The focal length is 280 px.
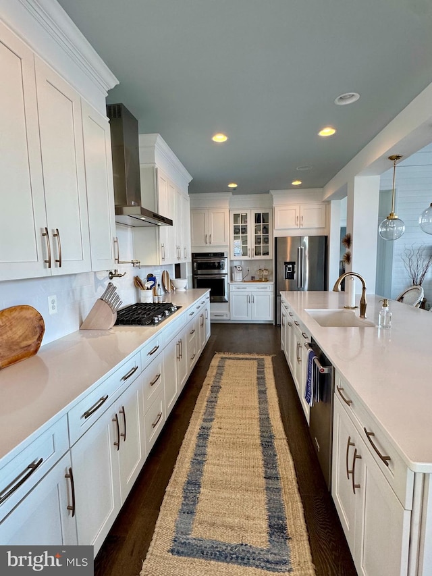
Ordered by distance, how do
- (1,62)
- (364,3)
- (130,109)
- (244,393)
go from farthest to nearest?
(244,393), (130,109), (364,3), (1,62)

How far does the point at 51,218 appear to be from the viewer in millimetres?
1411

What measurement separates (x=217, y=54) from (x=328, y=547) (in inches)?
110

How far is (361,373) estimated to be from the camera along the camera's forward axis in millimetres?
1187

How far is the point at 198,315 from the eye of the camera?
3.62m

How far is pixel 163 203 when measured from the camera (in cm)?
318

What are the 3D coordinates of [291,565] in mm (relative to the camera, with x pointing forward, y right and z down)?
(1251, 336, 1239)

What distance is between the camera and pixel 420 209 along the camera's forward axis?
17.9ft

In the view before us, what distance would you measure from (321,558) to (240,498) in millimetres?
471

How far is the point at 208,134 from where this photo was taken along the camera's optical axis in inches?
114

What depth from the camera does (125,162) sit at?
238 cm

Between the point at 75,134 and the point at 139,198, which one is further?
the point at 139,198

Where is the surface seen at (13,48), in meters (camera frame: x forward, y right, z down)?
(1.17, -0.85, -1.00)

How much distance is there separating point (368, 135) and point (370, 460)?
3.15 metres

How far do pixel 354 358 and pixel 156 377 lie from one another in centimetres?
128

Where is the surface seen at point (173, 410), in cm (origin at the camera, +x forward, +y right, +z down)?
(258, -39, 112)

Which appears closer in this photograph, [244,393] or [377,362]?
[377,362]

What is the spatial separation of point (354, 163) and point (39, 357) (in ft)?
13.1

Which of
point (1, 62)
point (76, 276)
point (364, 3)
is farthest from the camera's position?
point (76, 276)

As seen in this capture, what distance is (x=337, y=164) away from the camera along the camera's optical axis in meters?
3.92

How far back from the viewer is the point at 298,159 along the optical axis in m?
3.73

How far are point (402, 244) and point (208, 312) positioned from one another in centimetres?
413

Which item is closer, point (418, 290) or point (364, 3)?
point (364, 3)
